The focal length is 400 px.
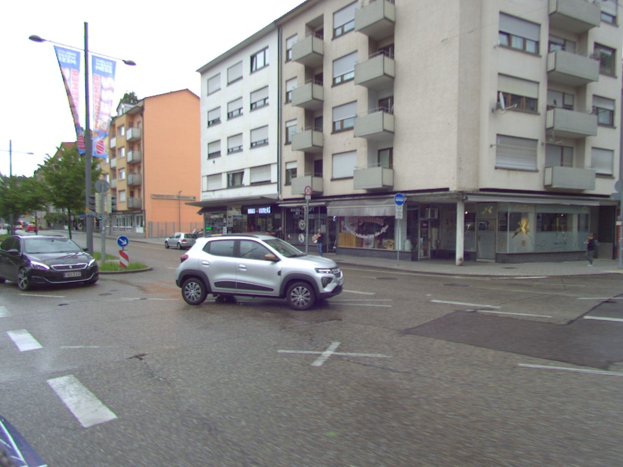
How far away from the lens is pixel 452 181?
62.1 ft

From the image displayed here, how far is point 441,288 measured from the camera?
38.3 ft

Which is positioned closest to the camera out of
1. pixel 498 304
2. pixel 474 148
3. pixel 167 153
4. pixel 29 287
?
pixel 498 304

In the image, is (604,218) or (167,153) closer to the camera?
(604,218)

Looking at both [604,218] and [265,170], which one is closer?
[604,218]

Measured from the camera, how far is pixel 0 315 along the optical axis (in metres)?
8.05

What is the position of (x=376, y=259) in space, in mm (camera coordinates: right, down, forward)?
(3704, 1460, 22456)

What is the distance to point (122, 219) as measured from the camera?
58985 mm

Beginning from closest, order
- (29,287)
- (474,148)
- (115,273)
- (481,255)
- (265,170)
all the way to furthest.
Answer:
(29,287)
(115,273)
(474,148)
(481,255)
(265,170)

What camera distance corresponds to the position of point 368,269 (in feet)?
64.2

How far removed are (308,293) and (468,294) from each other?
4732 millimetres

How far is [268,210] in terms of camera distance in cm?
3094

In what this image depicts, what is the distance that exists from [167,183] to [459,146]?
4346cm

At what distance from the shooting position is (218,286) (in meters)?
8.43

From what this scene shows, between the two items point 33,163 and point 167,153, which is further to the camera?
point 167,153

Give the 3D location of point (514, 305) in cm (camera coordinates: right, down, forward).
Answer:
(444, 152, 861)

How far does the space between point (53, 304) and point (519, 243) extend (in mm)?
20124

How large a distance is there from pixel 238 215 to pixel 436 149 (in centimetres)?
2168

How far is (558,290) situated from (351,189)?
14.2 m

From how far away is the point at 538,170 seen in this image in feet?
66.1

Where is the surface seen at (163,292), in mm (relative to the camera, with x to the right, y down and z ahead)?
(-3986, 1535, 10892)

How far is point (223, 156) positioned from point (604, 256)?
29506 mm

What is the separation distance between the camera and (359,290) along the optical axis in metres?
11.0
